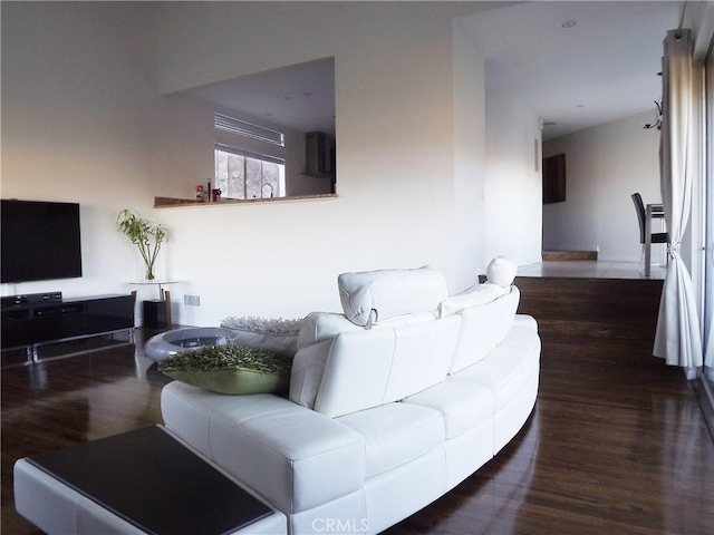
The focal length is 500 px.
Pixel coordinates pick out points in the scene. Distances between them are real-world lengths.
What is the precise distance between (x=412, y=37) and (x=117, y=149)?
3730 millimetres

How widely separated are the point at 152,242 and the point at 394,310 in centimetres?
540

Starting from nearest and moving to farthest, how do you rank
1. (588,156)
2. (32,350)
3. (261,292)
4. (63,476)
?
1. (63,476)
2. (32,350)
3. (261,292)
4. (588,156)

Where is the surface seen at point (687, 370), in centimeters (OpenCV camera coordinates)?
(239, 75, 364)

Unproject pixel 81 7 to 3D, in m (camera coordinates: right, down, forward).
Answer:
(-3.07, -2.91, 5.62)

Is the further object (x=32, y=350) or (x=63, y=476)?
(x=32, y=350)

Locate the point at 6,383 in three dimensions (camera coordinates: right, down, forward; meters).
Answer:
(-2.67, 0.89, 3.84)

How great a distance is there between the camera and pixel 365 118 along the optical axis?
5023mm

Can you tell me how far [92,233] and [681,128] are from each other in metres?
5.83

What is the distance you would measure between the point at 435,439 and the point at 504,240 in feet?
17.6

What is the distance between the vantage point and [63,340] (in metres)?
4.92

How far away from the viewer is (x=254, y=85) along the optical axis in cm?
669

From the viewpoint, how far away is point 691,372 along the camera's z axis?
3.63 metres

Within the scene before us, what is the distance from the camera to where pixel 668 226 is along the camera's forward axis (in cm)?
373

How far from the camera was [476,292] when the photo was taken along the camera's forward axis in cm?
254

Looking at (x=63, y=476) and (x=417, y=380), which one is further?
(x=417, y=380)

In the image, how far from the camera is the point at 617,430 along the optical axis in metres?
2.70

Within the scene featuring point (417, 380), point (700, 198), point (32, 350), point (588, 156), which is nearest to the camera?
point (417, 380)

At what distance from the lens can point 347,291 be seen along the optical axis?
5.77ft

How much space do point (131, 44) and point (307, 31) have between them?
2.46m

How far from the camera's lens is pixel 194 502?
4.58 feet

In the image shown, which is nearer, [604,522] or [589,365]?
[604,522]

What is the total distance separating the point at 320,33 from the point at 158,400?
3969 millimetres
